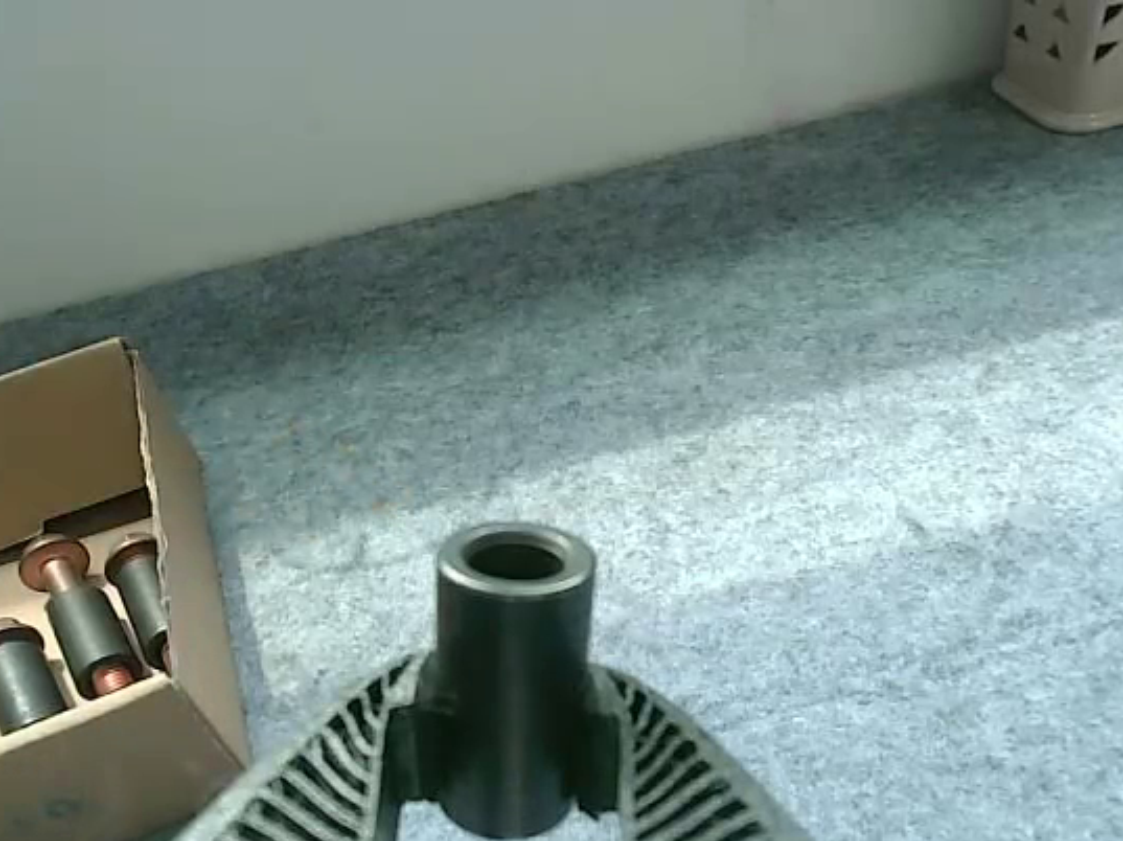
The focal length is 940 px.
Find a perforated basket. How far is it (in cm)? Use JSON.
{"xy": [1115, 51], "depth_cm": 39.9}
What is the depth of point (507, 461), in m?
0.325
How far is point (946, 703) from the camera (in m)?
0.239
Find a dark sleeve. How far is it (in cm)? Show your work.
Position in the image: (513, 670)
Edges: (509, 524), (509, 839)
Apparent size = 839 - 524 = 315 px
Real size ≈ 4.0 cm
Distance from the camera = focal length * real size / apparent size = 940 * 4.0 / 315 = 11.9 cm
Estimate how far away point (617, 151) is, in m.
0.456
